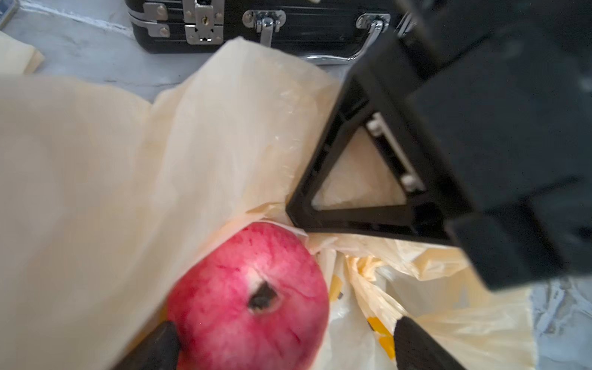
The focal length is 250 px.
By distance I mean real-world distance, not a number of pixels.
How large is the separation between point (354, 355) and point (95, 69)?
10.11 inches

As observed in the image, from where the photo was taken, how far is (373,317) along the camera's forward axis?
6.06 inches

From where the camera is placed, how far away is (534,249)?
0.055 meters

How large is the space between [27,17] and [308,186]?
248mm

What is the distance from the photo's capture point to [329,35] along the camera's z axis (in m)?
0.229

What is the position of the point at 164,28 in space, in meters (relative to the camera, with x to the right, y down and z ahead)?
(-0.092, -0.102, 0.172)

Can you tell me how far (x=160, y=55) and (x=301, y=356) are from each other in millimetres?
221

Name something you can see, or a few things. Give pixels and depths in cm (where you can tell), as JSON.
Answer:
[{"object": "red apple", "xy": [249, 313], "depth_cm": 9.1}, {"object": "cream plastic bag", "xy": [88, 188]}]

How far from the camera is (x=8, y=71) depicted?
0.533 ft

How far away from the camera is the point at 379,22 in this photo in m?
0.233

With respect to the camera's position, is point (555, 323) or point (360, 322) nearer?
point (360, 322)

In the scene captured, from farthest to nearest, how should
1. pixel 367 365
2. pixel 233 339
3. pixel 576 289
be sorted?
pixel 576 289, pixel 367 365, pixel 233 339

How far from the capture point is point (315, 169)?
0.103m

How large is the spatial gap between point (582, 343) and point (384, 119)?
0.918ft

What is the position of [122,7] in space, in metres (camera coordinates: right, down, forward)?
(-0.147, -0.140, 0.208)

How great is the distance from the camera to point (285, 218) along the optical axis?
0.126 m

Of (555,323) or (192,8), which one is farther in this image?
(555,323)

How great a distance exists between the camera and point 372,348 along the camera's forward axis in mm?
157
